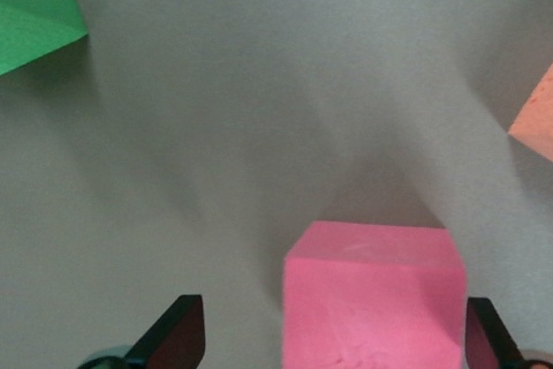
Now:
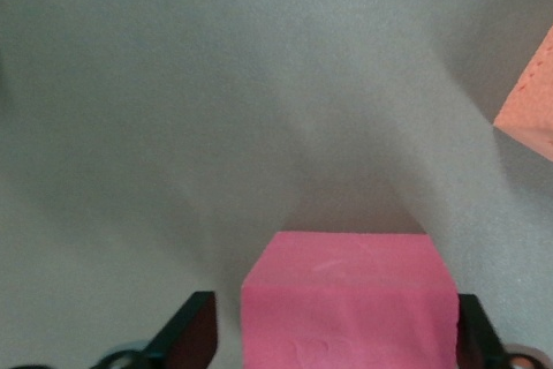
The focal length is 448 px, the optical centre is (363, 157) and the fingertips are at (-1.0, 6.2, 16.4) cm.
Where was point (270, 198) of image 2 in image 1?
[309, 192]
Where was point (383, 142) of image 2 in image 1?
[408, 146]
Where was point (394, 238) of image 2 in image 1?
[416, 230]
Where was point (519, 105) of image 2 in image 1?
[529, 116]
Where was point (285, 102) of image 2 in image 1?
[324, 108]
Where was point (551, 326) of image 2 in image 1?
out of view
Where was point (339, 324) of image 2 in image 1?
[364, 294]
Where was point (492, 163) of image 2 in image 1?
[507, 167]
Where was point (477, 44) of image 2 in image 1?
[495, 61]
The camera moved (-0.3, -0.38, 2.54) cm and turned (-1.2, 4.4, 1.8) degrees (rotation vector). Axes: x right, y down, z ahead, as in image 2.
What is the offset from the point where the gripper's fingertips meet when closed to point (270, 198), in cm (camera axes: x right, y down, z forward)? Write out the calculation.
Same point in image 1: (309, 192)
Lens distortion: small
Corrected for the turn = (309, 192) rotated by (1.2, -4.4, -1.8) degrees = (275, 185)
Shift in y = 185 − 198 = -13 px
Pixels from centre = 185 − 157 = 28 px
Depth = (focal length × move down − pixels from centre × move ahead) ÷ shift = (448 × (-0.38) − 28 × 2.54) ÷ (-13) = (-170.24 − 71.12) ÷ (-13) = -241.36 ÷ (-13) = 18.6 cm
Right of the camera = (x − centre x) × depth ÷ focal length = (270 − 363) × 18.6 ÷ 448 = -3.9 cm
Down from the camera = (y − centre y) × depth ÷ focal length = (198 − 157) × 18.6 ÷ 448 = 1.7 cm
Offset = (right, down, depth) − fingertips = (-3.9, 1.7, 18.6) − (-1.0, 6.2, 16.4) = (-2.9, -4.5, 2.2) cm
Between the fingers? no
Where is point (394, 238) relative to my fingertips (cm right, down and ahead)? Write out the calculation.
Same point in image 1: (416, 230)
Lens distortion: small
Corrected for the turn = (416, 230) rotated by (1.2, -4.4, -1.8) degrees = (383, 219)
Shift in y = 219 − 238 = -19 px
Pixels from centre = 219 − 157 = 62 px
Depth = (focal length × move down − pixels from centre × move ahead) ÷ shift = (448 × (-0.38) − 62 × 2.54) ÷ (-19) = (-170.24 − 157.48) ÷ (-19) = -327.72 ÷ (-19) = 17.2 cm
Right of the camera = (x − centre x) × depth ÷ focal length = (394 − 363) × 17.2 ÷ 448 = 1.2 cm
Down from the camera = (y − centre y) × depth ÷ focal length = (238 − 157) × 17.2 ÷ 448 = 3.1 cm
Offset = (right, down, depth) − fingertips = (1.2, 3.1, 17.2) − (-1.0, 6.2, 16.4) = (2.2, -3.1, 0.8) cm
Between the fingers? no
